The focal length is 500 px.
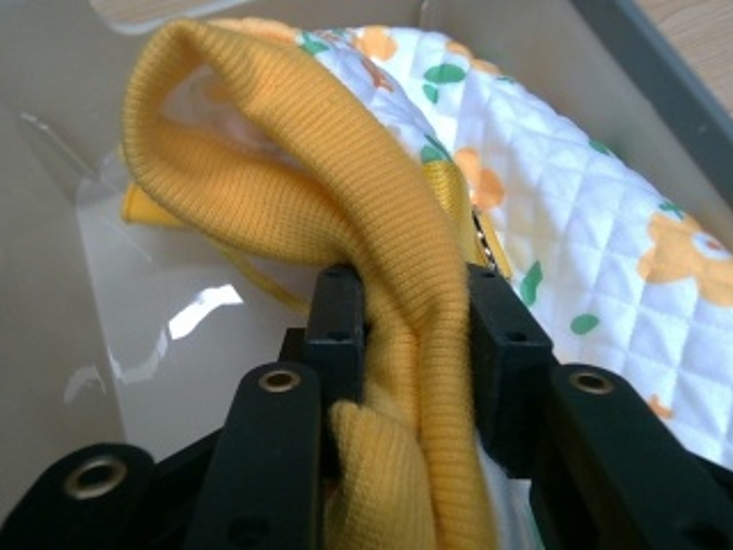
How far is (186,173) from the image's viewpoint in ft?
0.314

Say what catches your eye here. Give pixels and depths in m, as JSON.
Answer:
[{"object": "quilted cloth", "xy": [605, 230], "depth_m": 0.108}]

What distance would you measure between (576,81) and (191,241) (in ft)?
0.492

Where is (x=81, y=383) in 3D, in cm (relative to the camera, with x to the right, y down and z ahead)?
(-9.5, 3.6, 16.3)

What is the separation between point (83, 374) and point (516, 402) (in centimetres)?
15.0

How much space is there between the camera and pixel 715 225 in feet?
0.378

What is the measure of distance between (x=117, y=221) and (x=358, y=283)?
0.481 ft

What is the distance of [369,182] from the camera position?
8.9 centimetres

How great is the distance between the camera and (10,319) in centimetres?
13.9

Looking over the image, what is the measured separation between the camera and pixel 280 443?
0.194ft

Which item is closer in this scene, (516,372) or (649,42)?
(516,372)

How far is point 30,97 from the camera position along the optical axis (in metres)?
0.170

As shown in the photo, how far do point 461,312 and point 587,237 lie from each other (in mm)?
41

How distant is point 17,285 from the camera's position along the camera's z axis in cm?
14.9

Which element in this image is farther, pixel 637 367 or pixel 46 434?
pixel 46 434

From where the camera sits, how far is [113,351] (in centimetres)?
18.3

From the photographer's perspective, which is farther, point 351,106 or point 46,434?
point 46,434

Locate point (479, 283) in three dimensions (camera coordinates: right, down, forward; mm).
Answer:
(22, 2, 95)
